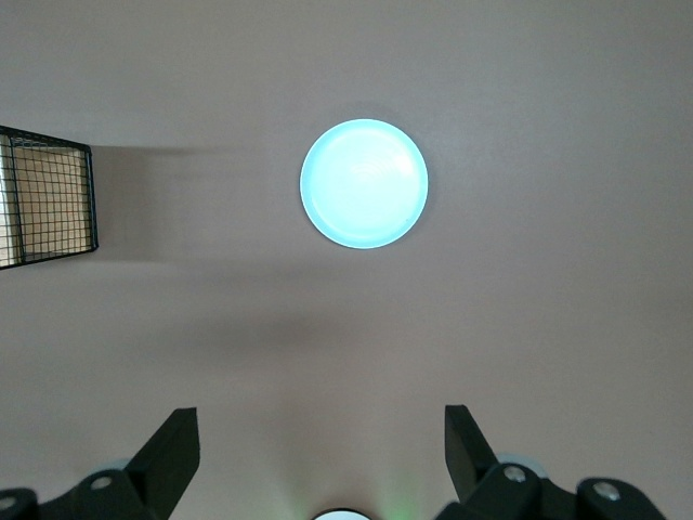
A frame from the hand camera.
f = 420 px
the smooth round plate located at 364,176 distance from viewpoint = 61.5 centimetres
the smooth round plate located at 364,176 real width = 18.5 centimetres
